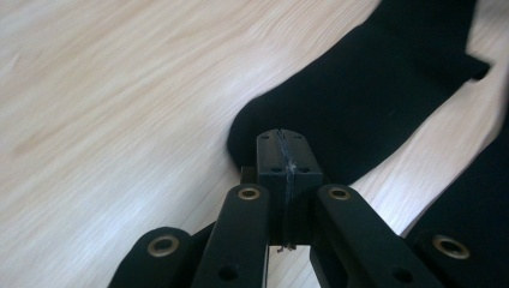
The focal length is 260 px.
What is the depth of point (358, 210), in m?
0.068
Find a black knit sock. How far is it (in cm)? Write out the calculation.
Location: (355, 102)
Endpoints: (330, 50), (401, 143)
Size in the image = sqrt((401 - 330)^2 + (143 - 50)^2) = 117 px
True size: about 8.2 cm
Distance from the camera = focal length * true size / size in the image = 260 * 8.2 / 117 = 18.2 cm
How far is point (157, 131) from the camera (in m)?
0.162
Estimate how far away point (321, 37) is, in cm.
19.7
